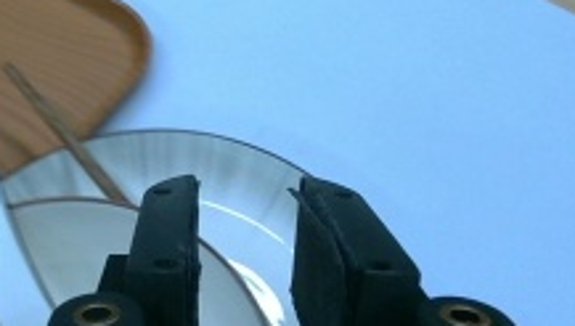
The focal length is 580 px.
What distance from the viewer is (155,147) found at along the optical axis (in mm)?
226

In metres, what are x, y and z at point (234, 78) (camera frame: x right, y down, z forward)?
(-0.027, -0.041, 0.285)

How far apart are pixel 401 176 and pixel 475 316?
0.661 feet

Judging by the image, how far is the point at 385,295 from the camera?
0.251ft

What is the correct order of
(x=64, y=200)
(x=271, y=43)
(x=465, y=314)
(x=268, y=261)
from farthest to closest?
(x=271, y=43)
(x=268, y=261)
(x=64, y=200)
(x=465, y=314)

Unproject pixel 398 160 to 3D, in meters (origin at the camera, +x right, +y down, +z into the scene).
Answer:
(0.050, -0.001, 0.278)

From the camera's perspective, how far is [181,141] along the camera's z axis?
228mm

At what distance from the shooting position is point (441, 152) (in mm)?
285

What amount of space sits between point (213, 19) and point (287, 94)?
5.8 cm

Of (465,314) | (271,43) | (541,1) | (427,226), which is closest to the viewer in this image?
(465,314)

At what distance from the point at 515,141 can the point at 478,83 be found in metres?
0.036

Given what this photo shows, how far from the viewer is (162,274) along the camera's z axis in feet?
0.240

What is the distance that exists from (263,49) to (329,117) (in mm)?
51

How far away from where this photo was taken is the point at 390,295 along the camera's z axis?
77 millimetres

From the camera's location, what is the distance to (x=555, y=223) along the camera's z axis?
27.7cm

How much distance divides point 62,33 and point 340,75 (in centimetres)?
14.0

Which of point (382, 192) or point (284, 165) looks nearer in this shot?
point (284, 165)

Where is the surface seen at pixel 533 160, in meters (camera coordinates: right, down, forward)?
(0.114, 0.000, 0.293)

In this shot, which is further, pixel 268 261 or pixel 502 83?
pixel 502 83

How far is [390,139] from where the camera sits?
0.283 meters

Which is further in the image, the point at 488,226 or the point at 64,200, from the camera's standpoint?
the point at 488,226

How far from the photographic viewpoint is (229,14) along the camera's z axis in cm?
30.5

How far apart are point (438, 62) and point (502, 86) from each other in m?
0.034
